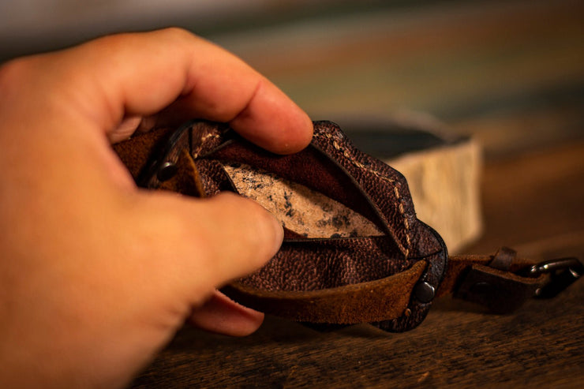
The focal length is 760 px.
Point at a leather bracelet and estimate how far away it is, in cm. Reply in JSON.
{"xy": [335, 230], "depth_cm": 21.8}
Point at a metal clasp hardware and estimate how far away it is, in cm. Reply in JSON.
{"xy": [557, 275], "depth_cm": 22.2}
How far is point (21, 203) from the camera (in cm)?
16.4
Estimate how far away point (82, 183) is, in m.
0.166
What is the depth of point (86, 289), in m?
0.163
